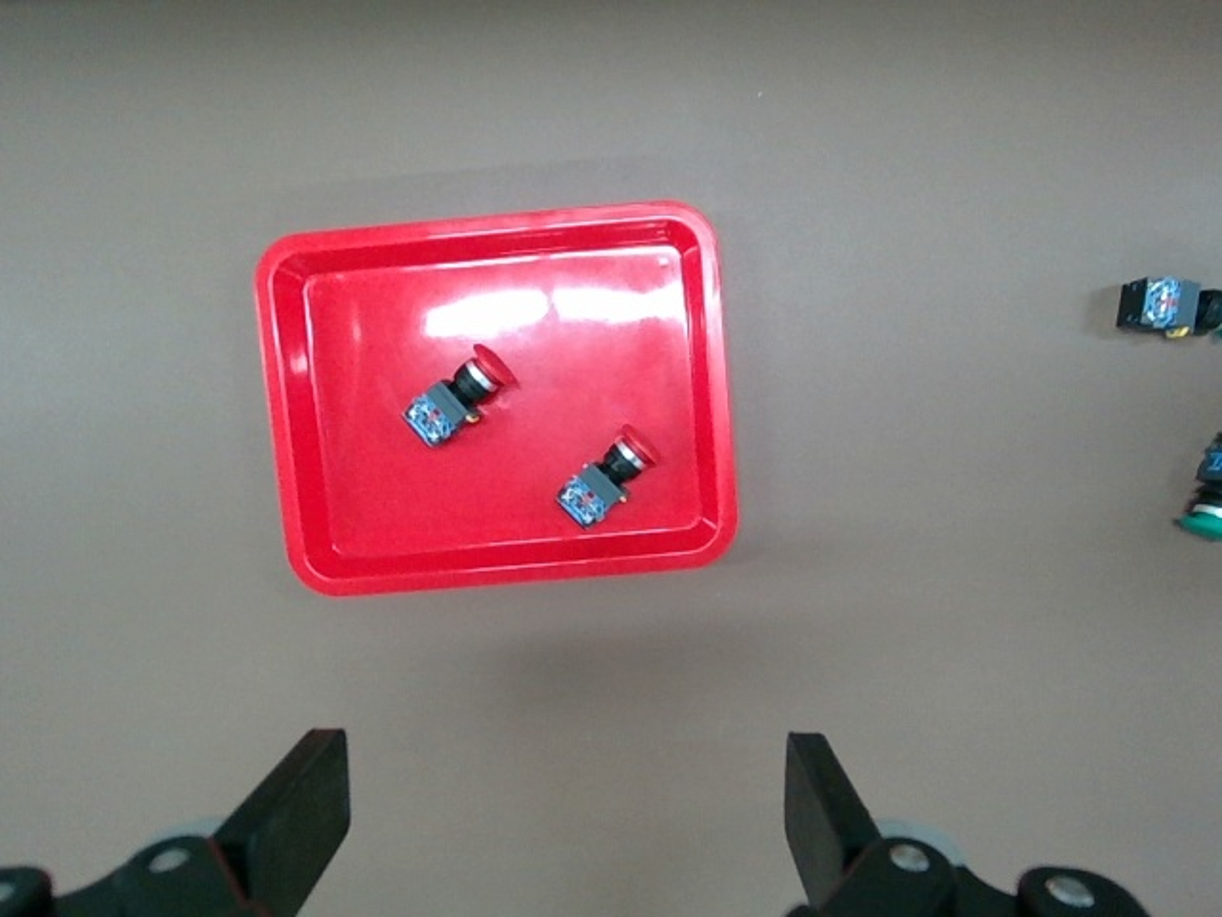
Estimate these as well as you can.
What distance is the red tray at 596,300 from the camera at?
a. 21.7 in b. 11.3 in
a
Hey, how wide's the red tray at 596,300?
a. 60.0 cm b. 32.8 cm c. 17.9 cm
b
